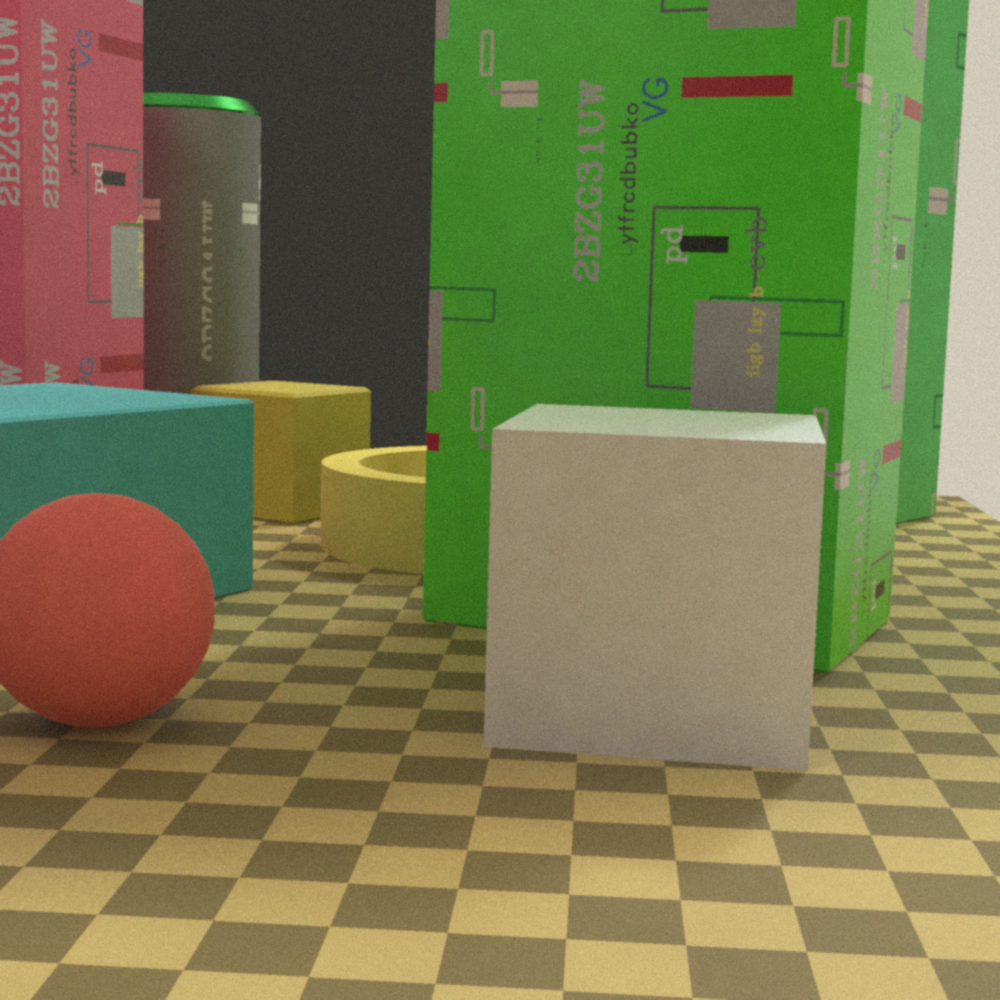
Input: In this picture, how far from the camera is the spot at (364, 799)? [mm]
Output: 247 millimetres
Input: Compute the depth of the ball near (101, 610) in camera coordinates. [mm]
Output: 261 millimetres
Input: How far away does the spot at (167, 190) sit from the point where this was shot? [mm]
Output: 542 millimetres
Input: So how far away from us is the block near (654, 584) in this picture? [mm]
Output: 268 millimetres
Input: Which is farther away in this picture, the spot at (66, 616) or the spot at (782, 109)?
Output: The spot at (782, 109)
Input: Which sits further from the lens, the spot at (724, 555) or the spot at (929, 68)?
Output: The spot at (929, 68)
Input: Give the depth of the spot at (623, 572) relative to the camera. [mm]
Output: 268 millimetres
Input: What is the direct line distance between the ball near (101, 610) and the block near (654, 584)? [mm]
Output: 89 millimetres
